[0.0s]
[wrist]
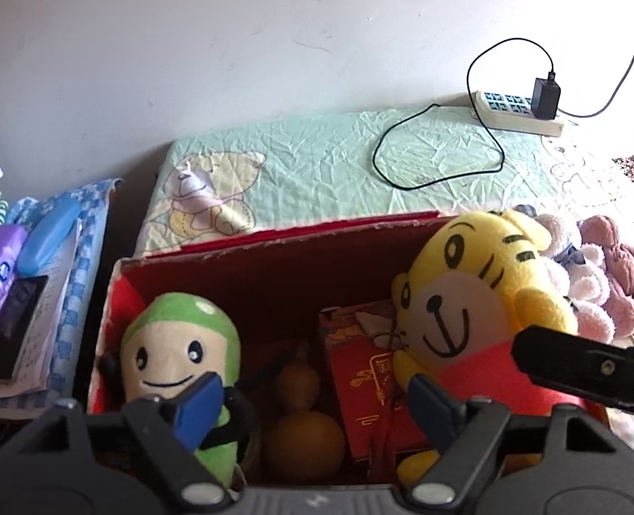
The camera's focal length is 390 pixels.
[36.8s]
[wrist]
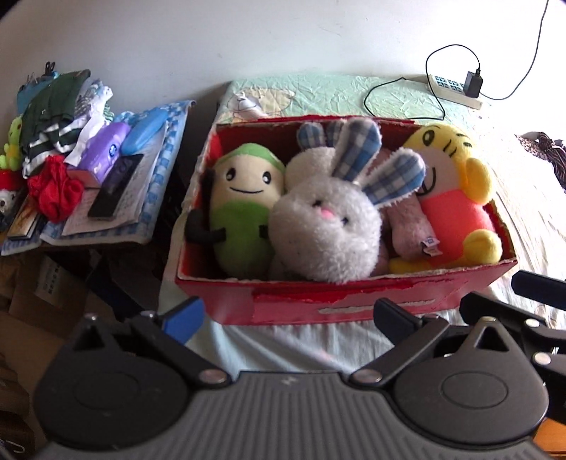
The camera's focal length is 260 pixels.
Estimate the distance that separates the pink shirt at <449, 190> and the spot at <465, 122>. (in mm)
That's roughly 447 mm.
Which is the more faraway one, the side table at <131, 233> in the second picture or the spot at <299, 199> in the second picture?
The side table at <131, 233> in the second picture, it's more distant.
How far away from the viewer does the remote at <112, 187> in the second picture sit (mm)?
I'd say 410 mm.
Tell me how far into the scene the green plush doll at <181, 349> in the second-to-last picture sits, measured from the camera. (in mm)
Looks like 205 mm.
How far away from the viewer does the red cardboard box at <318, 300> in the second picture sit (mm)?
Looks like 190 mm.
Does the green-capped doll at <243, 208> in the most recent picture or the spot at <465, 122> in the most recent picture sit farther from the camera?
The spot at <465, 122> in the most recent picture is more distant.
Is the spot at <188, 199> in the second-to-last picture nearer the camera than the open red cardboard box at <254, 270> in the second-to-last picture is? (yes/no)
No.
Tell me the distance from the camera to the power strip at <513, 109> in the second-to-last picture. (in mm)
Close to 584 mm.
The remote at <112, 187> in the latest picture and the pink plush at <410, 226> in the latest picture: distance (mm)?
Around 492 mm, point to point.
